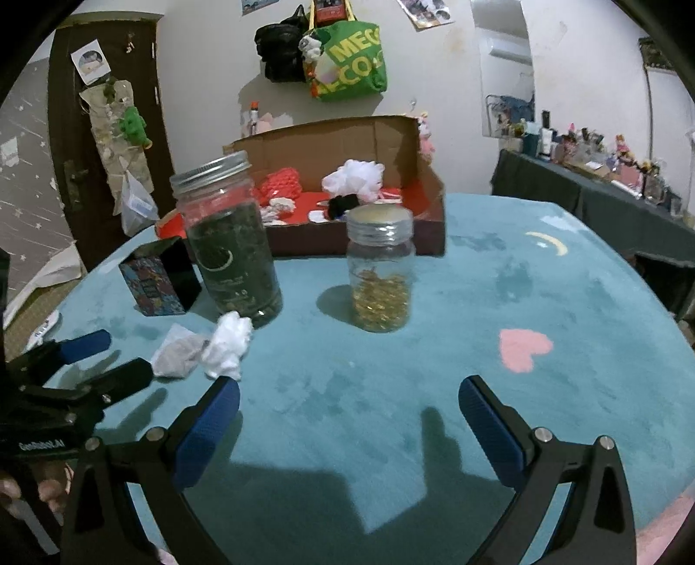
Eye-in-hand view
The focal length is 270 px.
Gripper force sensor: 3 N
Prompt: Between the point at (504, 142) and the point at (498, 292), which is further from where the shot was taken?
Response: point at (504, 142)

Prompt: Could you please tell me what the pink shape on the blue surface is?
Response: A heart

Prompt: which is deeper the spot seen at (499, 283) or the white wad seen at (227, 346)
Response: spot seen at (499, 283)

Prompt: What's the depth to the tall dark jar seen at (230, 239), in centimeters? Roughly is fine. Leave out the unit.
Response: 15

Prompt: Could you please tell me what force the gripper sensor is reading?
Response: 3 N

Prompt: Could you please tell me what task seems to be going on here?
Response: Someone seems to be using hand-held grippers to handle or sort small items on a table.

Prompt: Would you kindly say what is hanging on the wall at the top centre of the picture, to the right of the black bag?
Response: A green bag with yellow lettering

